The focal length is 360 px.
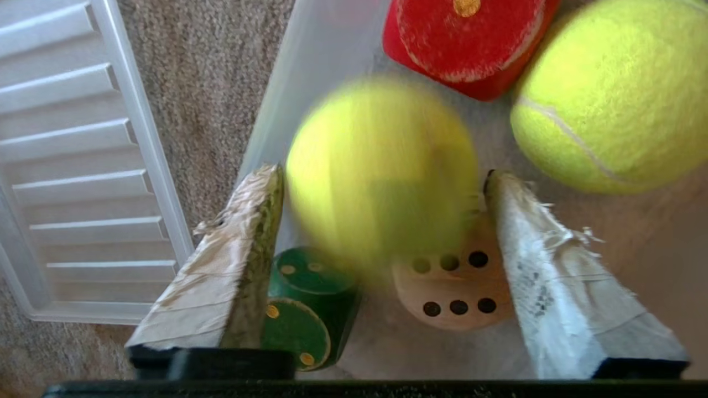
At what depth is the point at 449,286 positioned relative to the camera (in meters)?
0.148

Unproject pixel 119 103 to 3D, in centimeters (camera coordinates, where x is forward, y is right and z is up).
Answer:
(22.7, -15.2, 6.4)

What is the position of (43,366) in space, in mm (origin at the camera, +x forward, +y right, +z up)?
(347, -306, -160)

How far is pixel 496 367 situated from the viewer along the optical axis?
21.0cm

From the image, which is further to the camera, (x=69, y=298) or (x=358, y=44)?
(x=69, y=298)

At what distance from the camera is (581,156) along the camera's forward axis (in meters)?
0.118

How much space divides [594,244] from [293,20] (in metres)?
0.189

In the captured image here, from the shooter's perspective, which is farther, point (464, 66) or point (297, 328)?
point (297, 328)

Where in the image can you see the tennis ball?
[381,165]

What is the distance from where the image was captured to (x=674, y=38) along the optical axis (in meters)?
0.099

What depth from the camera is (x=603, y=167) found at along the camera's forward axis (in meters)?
0.116

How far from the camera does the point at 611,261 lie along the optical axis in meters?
0.174

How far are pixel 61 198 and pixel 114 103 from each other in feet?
0.318

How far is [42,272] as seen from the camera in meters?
0.299

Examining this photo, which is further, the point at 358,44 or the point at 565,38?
the point at 358,44

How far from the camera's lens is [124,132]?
0.763 ft

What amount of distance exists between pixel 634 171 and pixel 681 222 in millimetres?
78

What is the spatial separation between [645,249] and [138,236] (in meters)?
0.309
